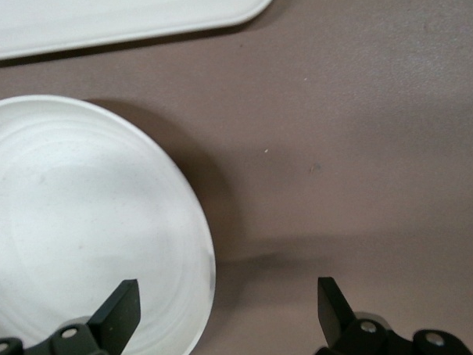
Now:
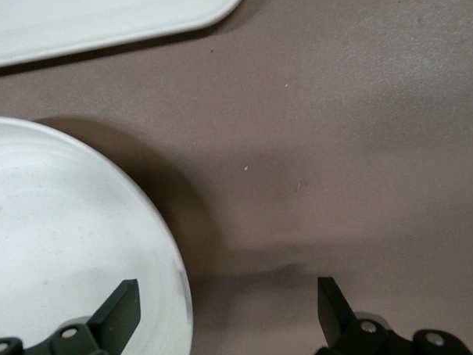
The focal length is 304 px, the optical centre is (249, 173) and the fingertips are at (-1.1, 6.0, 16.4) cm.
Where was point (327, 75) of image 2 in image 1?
[342, 71]
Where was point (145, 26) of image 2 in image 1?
[183, 22]
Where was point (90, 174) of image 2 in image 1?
[126, 151]
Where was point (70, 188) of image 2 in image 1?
[107, 163]
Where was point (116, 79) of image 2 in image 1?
[153, 67]
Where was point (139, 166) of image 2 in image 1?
[172, 144]
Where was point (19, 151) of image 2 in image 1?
[65, 127]
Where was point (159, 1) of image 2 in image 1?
[196, 0]
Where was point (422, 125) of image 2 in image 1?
[423, 119]
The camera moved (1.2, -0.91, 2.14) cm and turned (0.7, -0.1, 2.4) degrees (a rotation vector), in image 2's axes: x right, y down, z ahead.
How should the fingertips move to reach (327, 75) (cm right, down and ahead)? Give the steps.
In image 1: (342, 71)
Lens distortion: small
With the camera's turn undone = (342, 71) rotated by (-0.7, 0.1, -2.4) degrees = (338, 71)
Shift in x = 338 − 327 = 11 px
Pixels from centre = 338 − 249 = 89 px
Depth = (focal length × move right − pixels from centre × move ahead) ÷ shift = (304 × 1.2 − 89 × 2.14) ÷ 11 = (364.8 − 190.46) ÷ 11 = 174.34 ÷ 11 = 15.8 cm
Right of the camera = (x − centre x) × depth ÷ focal length = (327 − 249) × 15.8 ÷ 304 = 4.1 cm
Down from the camera = (y − centre y) × depth ÷ focal length = (75 − 173) × 15.8 ÷ 304 = -5.1 cm
Offset = (right, down, depth) − fingertips = (4.1, -5.1, 15.8) − (-1.1, 6.0, 16.4) = (5.2, -11.1, -0.6) cm
Would closing now pinch that exact spot? no
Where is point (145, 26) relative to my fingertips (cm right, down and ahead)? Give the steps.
In image 1: (183, 22)
Lens distortion: small
With the camera's turn undone = (183, 22) rotated by (-0.7, 0.1, -2.4) degrees = (178, 30)
Shift in x = 178 − 145 = 33 px
Pixels from centre = 178 − 249 = -71 px
Depth = (focal length × move right − pixels from centre × move ahead) ÷ shift = (304 × 1.2 − (-71) × 2.14) ÷ 33 = (364.8 − (-151.94)) ÷ 33 = 516.74 ÷ 33 = 15.7 cm
Right of the camera = (x − centre x) × depth ÷ focal length = (145 − 249) × 15.7 ÷ 304 = -5.4 cm
Down from the camera = (y − centre y) × depth ÷ focal length = (26 − 173) × 15.7 ÷ 304 = -7.6 cm
Offset = (right, down, depth) − fingertips = (-5.4, -7.6, 15.7) − (-1.1, 6.0, 16.4) = (-4.3, -13.6, -0.7) cm
Would closing now pinch that exact spot? no
